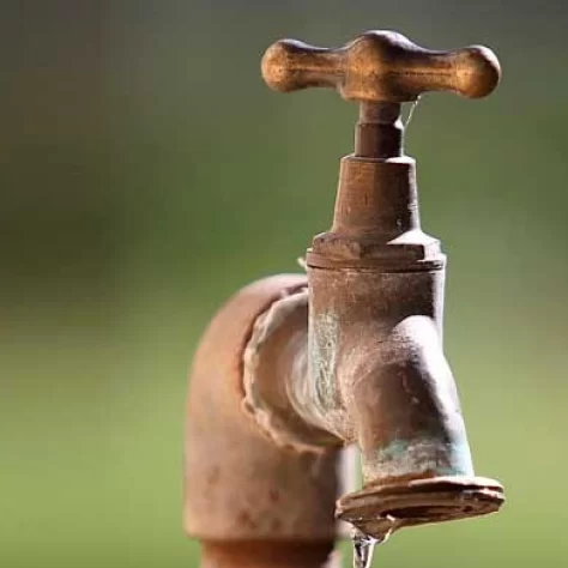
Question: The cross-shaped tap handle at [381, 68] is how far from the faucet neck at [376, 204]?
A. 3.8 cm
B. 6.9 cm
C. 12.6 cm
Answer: A. 3.8 cm

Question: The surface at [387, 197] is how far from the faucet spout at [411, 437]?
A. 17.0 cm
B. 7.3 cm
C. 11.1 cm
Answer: B. 7.3 cm

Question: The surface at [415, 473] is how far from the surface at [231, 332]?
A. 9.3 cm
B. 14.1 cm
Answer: B. 14.1 cm

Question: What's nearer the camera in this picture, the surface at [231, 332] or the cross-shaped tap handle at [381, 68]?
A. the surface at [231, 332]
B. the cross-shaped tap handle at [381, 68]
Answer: B. the cross-shaped tap handle at [381, 68]

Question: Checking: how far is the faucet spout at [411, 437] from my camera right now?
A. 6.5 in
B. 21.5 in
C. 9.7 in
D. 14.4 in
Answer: B. 21.5 in

